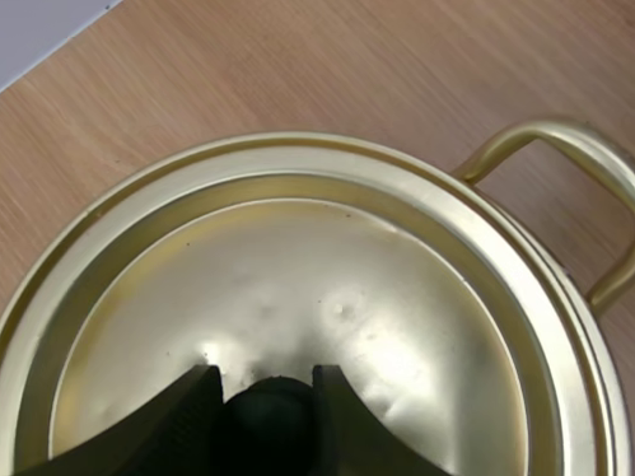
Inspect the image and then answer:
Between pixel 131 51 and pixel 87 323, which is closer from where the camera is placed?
pixel 87 323

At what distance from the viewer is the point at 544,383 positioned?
5.22 inches

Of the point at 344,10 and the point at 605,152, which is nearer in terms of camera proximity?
the point at 605,152

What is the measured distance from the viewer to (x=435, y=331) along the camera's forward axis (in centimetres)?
14.1

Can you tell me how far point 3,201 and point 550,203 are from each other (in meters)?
0.258

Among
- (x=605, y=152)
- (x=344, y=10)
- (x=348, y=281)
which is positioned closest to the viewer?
(x=605, y=152)

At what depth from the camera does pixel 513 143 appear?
5.25 inches

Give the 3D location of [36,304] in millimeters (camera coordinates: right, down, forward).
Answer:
(-83, 20, 145)

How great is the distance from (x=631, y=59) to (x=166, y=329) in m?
0.231

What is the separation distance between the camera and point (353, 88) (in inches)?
9.39

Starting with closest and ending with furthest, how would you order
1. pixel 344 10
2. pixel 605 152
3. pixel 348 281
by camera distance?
pixel 605 152, pixel 348 281, pixel 344 10

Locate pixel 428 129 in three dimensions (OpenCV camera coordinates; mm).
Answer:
(51, -50, 229)

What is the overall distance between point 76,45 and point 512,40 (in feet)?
0.722

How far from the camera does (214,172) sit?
0.153 m

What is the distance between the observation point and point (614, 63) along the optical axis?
0.226 meters

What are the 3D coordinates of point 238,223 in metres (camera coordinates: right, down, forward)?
(-0.024, -0.004, 0.152)

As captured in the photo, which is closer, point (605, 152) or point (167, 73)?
point (605, 152)

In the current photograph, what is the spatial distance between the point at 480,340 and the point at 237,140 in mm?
94

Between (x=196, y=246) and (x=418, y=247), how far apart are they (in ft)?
0.219

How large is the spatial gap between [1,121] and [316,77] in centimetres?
16.4

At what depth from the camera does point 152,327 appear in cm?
14.9

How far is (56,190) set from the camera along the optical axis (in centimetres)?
24.3

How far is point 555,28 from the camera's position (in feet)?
0.767
